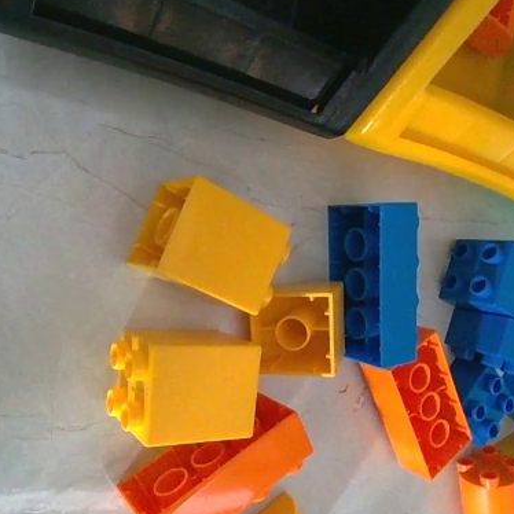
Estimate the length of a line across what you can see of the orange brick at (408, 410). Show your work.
Physical size ≈ 3.8 cm
Edges: (382, 421), (456, 392)
Apparent size = sqrt((456 - 382)^2 + (421 - 392)^2) = 79 px
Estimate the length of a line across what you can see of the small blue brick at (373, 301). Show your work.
Physical size ≈ 6.3 cm
Edges: (373, 204), (373, 364)
Apparent size = 364 - 204 = 160 px
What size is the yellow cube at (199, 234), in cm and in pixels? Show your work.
Physical size ≈ 4.8 cm
Edges: (148, 213), (276, 266)
Apparent size = sqrt((276 - 148)^2 + (266 - 213)^2) = 139 px
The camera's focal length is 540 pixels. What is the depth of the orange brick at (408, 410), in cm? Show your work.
Depth = focal length * physical size / apparent size = 540 * 3.8 / 79 = 26.0 cm
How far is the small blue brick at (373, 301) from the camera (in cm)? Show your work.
Depth = focal length * physical size / apparent size = 540 * 6.3 / 160 = 21.3 cm
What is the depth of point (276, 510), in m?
0.224
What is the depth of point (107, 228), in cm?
18.1
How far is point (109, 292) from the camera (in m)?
0.184
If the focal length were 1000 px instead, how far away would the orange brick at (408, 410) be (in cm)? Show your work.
Depth = focal length * physical size / apparent size = 1000 * 3.8 / 79 = 48.1 cm
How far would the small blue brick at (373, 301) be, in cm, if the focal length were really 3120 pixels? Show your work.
Depth = focal length * physical size / apparent size = 3120 * 6.3 / 160 = 122.8 cm
